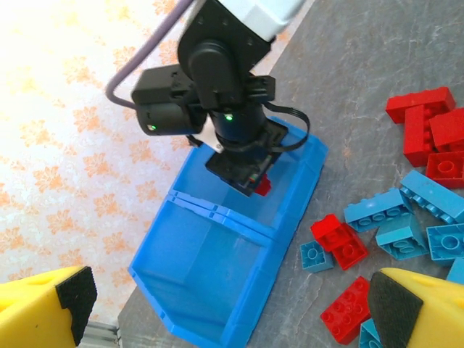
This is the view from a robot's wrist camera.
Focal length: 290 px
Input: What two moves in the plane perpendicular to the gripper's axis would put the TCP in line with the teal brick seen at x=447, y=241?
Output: Right: 0.195 meters, down: 0.094 meters
